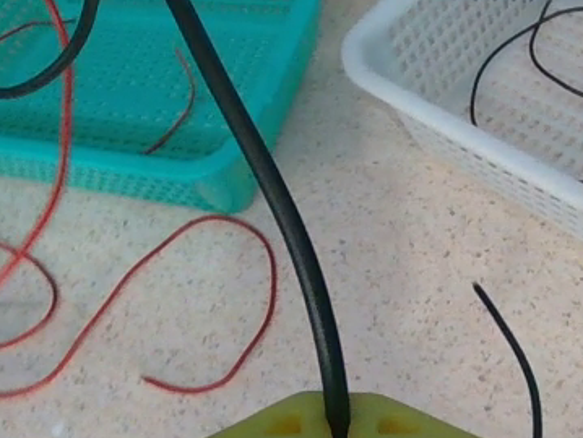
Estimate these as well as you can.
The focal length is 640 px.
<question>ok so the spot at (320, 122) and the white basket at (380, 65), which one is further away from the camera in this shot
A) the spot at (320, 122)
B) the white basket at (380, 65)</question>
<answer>A</answer>
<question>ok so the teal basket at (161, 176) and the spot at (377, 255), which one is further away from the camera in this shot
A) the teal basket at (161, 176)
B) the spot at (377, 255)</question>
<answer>B</answer>
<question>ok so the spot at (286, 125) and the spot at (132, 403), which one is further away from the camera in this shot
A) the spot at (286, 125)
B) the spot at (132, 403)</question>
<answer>A</answer>
